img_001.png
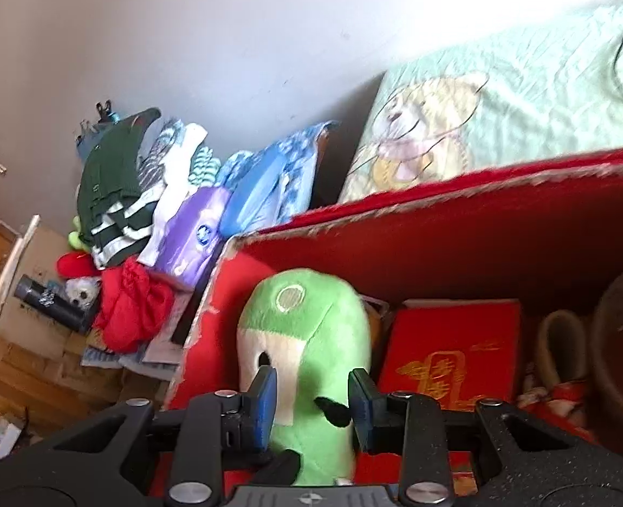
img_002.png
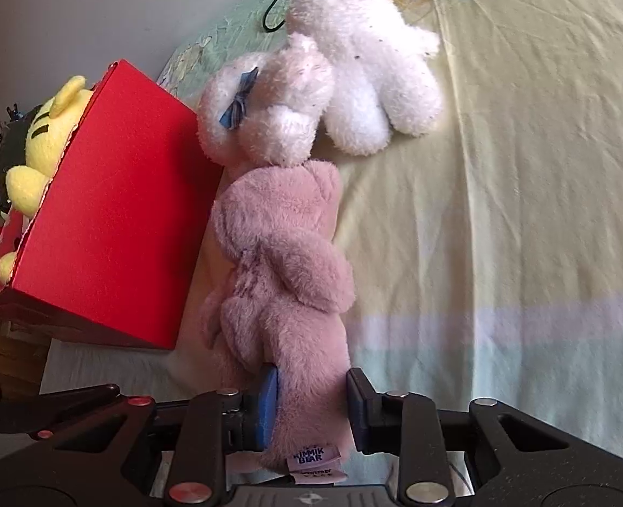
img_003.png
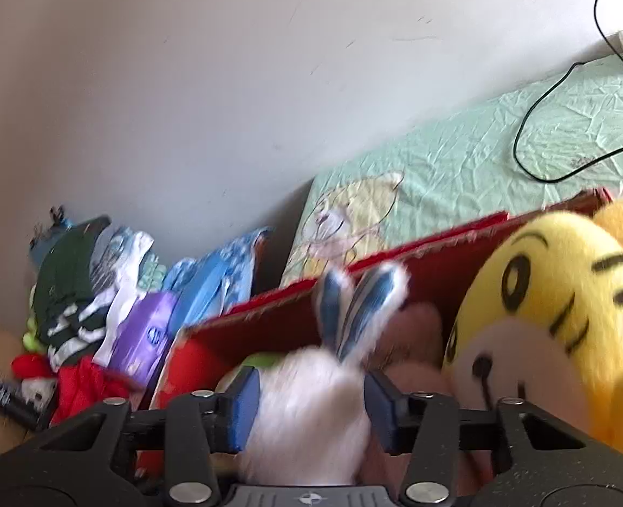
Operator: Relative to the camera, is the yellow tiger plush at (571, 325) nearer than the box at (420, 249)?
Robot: Yes.
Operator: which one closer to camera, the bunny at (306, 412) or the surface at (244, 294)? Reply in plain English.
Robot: Between the bunny at (306, 412) and the surface at (244, 294), the lens is nearest to the bunny at (306, 412).
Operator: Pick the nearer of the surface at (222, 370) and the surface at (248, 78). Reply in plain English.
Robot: Weighing the surface at (222, 370) against the surface at (248, 78) for camera distance, the nearer is the surface at (222, 370).
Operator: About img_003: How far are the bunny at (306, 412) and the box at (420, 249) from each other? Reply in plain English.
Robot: A straight line from the bunny at (306, 412) to the box at (420, 249) would be 0.102 m long.
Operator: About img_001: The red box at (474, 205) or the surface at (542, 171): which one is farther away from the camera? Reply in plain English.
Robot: Of the red box at (474, 205) and the surface at (542, 171), the one farther from the camera is the red box at (474, 205).
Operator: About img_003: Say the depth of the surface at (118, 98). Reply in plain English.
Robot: The distance between the lens and the surface at (118, 98) is 0.618 m.
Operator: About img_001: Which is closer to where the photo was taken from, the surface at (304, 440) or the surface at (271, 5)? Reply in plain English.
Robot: Looking at the surface at (304, 440) and the surface at (271, 5), what sits nearer the lens is the surface at (304, 440).
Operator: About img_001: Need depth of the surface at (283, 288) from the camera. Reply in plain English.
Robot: Relative to the camera, the surface at (283, 288) sits at a depth of 0.208 m.
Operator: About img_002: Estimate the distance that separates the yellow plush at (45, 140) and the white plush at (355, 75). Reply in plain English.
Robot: Measured point to point, the yellow plush at (45, 140) and the white plush at (355, 75) are 0.206 m apart.
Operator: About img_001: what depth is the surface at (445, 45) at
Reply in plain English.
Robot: Along the camera's viewing axis, the surface at (445, 45) is 0.492 m out.
